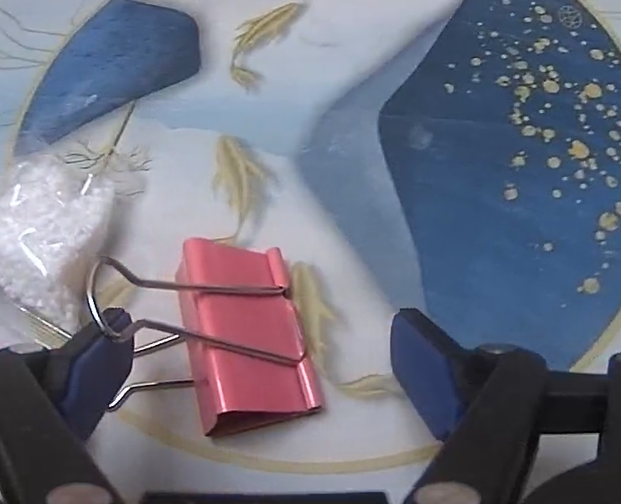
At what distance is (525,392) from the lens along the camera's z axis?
85 mm

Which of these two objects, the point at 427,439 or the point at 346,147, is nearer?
the point at 427,439

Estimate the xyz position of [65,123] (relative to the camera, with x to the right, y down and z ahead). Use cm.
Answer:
(-9.7, -4.9, 22.9)

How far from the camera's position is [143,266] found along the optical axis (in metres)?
0.198

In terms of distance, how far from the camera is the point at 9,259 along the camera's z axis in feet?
0.571

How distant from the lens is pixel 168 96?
0.230m

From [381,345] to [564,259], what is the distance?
0.207ft

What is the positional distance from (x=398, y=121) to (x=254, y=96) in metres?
0.054

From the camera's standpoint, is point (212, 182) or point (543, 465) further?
point (212, 182)

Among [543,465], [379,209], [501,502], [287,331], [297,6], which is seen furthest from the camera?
[297,6]

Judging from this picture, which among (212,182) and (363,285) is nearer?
(363,285)

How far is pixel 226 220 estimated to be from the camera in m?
0.202

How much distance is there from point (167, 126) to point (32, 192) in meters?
0.059

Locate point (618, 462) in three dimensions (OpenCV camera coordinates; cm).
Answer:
(3.6, 2.5, 6.4)

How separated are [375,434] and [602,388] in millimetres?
89

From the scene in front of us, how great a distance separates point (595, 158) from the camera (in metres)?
0.198

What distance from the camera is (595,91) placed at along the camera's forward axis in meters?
0.210

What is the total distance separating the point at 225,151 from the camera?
21.4 cm

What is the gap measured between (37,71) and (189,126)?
85 mm

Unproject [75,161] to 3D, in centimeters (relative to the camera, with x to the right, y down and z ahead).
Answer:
(-8.7, -3.3, 22.0)

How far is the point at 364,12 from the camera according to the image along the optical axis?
0.783 feet

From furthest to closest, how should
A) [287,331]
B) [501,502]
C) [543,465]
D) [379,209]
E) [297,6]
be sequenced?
[297,6] > [379,209] > [287,331] > [543,465] > [501,502]
